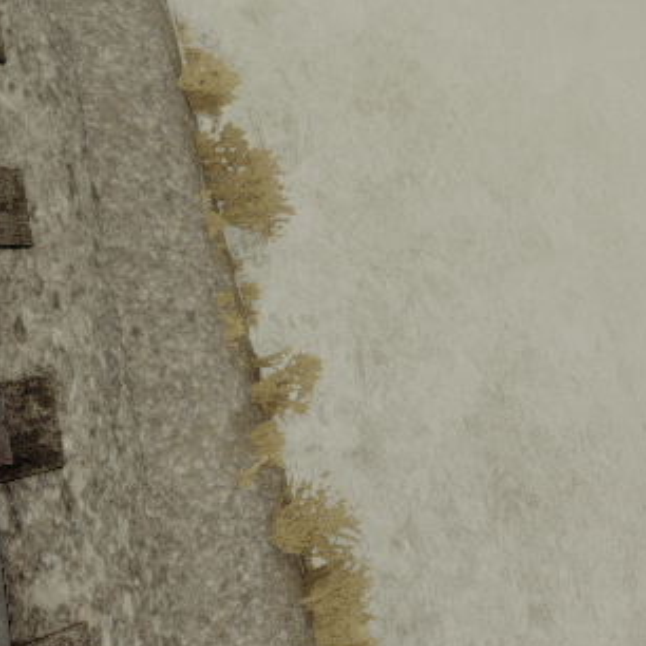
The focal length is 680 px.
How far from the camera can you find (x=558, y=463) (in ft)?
28.0

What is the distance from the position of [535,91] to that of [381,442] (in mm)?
7969

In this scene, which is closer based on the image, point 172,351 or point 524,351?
point 172,351

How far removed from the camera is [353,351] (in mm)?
7202

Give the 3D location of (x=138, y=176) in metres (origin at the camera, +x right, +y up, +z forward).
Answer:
(-1.44, 1.18, 5.27)

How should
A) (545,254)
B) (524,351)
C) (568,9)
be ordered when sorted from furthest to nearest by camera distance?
1. (568,9)
2. (545,254)
3. (524,351)

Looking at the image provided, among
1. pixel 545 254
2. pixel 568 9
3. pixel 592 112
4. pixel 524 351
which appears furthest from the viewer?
pixel 568 9

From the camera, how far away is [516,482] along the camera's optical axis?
7985 mm

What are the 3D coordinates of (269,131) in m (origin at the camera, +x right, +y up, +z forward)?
(-0.61, 2.22, 7.58)

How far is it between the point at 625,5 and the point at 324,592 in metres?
17.0

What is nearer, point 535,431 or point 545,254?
point 535,431

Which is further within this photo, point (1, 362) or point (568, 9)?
point (568, 9)

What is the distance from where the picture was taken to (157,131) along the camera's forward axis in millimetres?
5502

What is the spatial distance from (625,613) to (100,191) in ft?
24.9

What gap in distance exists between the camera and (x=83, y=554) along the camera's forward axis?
4.17 metres

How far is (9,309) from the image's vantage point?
429 cm

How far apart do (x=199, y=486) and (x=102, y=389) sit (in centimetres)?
96

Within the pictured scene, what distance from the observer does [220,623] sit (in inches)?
184

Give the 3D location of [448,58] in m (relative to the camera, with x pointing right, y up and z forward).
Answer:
(2.05, 4.34, 10.48)

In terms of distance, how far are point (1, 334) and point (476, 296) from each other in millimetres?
6026

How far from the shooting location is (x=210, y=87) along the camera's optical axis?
19.9 feet

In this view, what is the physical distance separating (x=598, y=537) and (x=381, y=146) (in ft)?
18.3

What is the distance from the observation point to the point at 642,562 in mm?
8834
